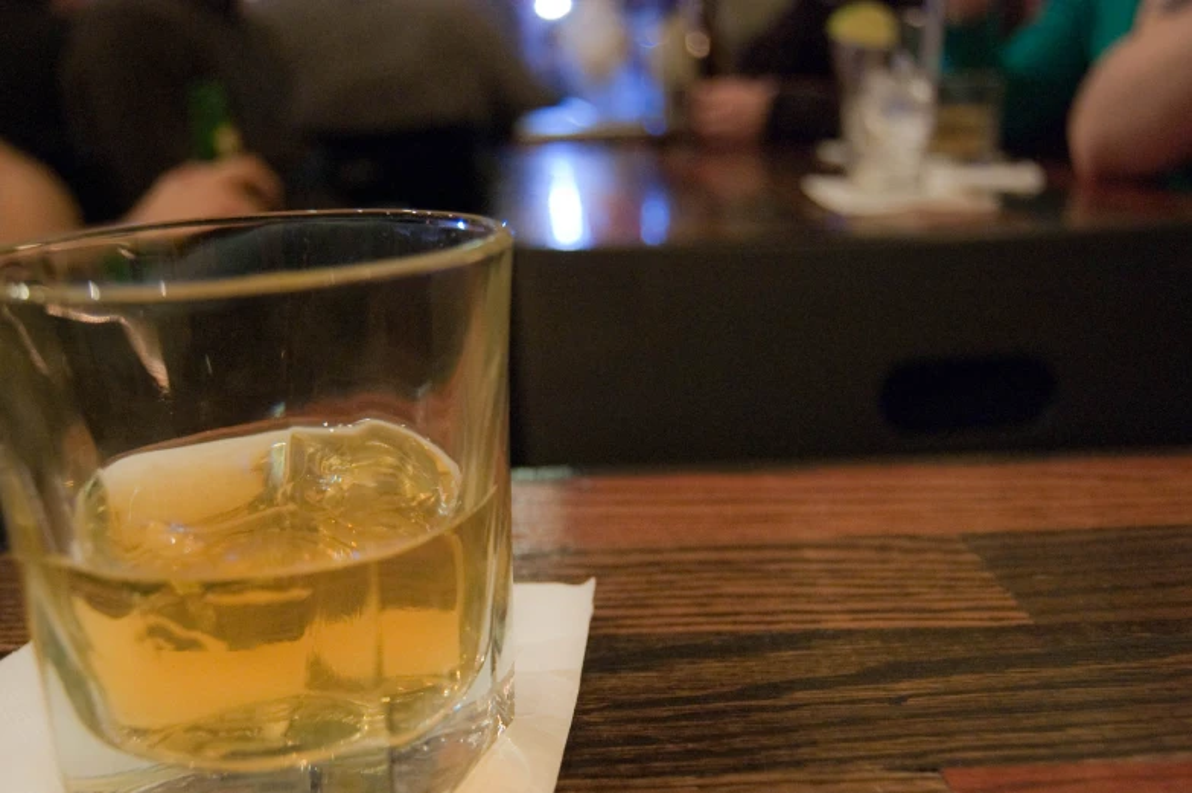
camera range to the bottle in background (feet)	4.3
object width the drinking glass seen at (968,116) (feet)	0.3
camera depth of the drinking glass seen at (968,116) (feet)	4.4
